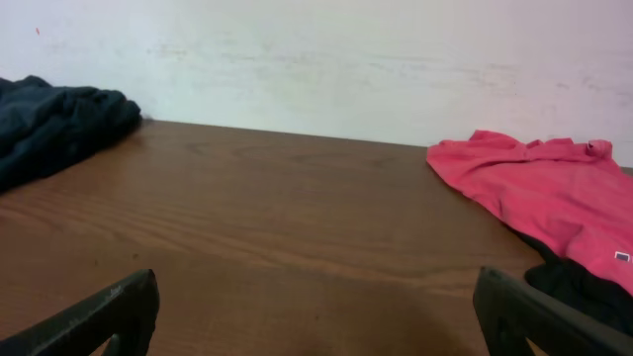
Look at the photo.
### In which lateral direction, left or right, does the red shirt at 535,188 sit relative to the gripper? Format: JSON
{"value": "right"}

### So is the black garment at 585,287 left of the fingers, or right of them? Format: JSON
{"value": "right"}

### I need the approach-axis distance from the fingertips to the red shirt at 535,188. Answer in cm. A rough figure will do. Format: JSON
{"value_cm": 31}

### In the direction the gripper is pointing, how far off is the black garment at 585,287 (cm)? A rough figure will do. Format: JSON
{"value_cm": 15}

